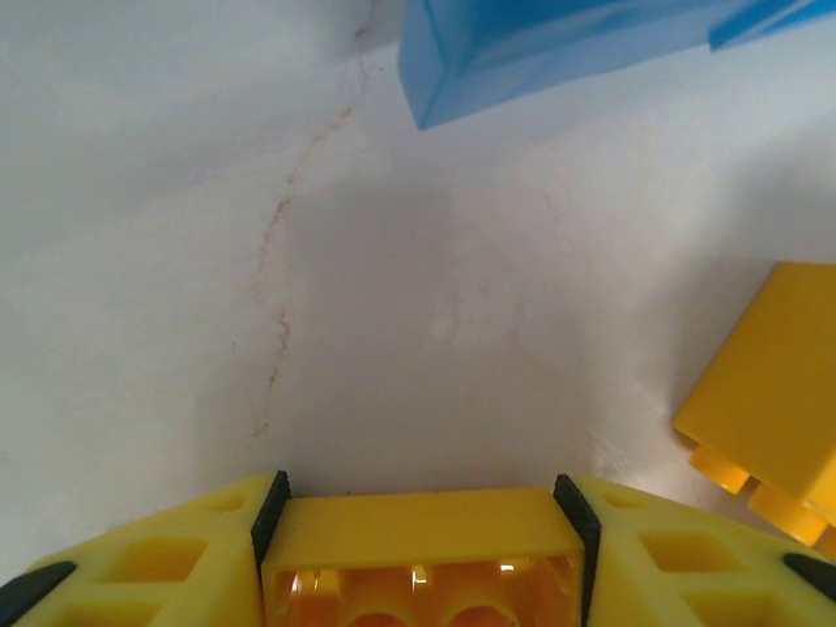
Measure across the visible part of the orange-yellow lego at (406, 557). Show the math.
Physical span: about 4.6 cm
Edges: (267, 557), (581, 557)
Span in pixels = 581 - 267 = 314 px
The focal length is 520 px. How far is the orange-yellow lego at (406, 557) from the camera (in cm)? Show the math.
Distance = focal length * physical span / span in pixels = 520 * 4.6 / 314 = 7.6 cm
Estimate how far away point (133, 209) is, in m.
0.08
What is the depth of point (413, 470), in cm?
9.6
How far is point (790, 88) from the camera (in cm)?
9.2
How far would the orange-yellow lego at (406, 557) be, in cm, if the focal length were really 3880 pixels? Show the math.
Distance = focal length * physical span / span in pixels = 3880 * 4.6 / 314 = 56.8 cm
